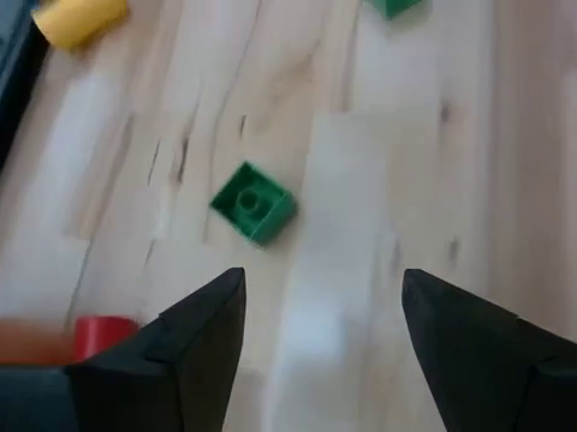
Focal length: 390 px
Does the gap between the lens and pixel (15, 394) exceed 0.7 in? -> yes
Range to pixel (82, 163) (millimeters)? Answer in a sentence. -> The camera sees pixel (82, 163) at a depth of 267 mm.
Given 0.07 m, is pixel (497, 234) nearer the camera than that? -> no
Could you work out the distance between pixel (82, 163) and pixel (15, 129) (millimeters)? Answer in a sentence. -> The vector from pixel (82, 163) to pixel (15, 129) has a length of 75 mm.
